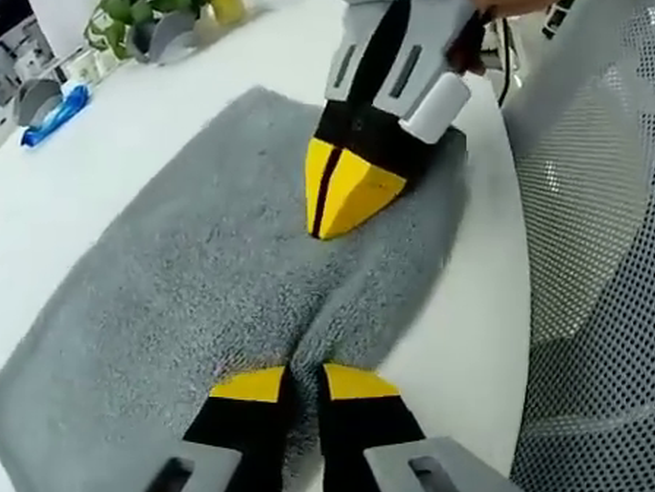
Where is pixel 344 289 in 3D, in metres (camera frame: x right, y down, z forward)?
(0.007, 0.019, 0.136)

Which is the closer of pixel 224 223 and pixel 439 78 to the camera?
pixel 439 78

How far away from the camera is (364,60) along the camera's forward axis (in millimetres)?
131

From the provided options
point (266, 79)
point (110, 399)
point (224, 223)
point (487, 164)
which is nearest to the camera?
point (110, 399)

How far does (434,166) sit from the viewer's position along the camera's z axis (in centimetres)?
17.1

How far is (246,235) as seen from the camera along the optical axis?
15.8cm

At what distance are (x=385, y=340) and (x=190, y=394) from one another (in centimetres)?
8.7

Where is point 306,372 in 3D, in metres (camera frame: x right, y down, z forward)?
(-0.008, 0.051, 0.118)

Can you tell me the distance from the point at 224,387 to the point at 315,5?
672 mm

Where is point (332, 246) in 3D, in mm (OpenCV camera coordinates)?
(2, 0, 148)

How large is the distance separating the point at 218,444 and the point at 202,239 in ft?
0.385

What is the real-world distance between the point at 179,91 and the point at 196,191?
0.762ft

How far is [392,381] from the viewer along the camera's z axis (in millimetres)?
123

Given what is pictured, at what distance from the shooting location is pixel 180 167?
20.4cm

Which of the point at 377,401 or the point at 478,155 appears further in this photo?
the point at 478,155

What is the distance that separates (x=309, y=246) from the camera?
0.149 meters

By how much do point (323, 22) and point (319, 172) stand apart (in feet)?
1.339

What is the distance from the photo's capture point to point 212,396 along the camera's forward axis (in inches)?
3.40

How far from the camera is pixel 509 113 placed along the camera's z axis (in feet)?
0.696

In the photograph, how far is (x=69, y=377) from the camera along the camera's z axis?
11.7 centimetres

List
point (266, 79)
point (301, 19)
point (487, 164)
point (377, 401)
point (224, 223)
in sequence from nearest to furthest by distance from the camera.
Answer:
point (377, 401)
point (224, 223)
point (487, 164)
point (266, 79)
point (301, 19)

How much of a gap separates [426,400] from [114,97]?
0.566 m
